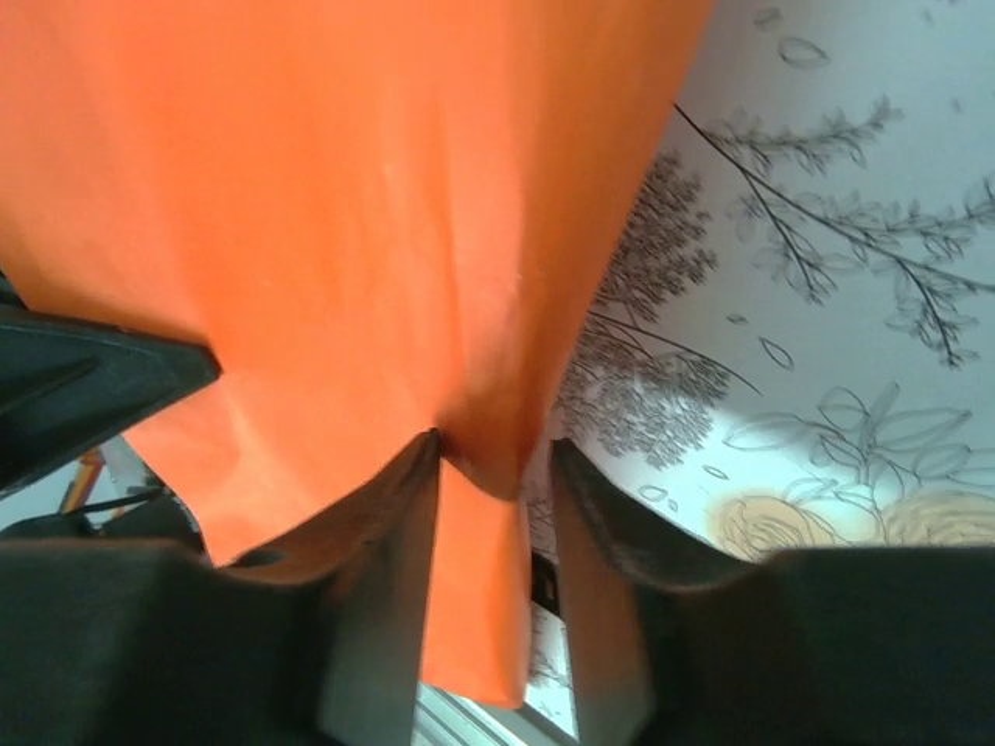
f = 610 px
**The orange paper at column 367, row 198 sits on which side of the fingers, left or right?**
Left

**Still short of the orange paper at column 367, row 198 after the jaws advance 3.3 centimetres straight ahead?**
Yes

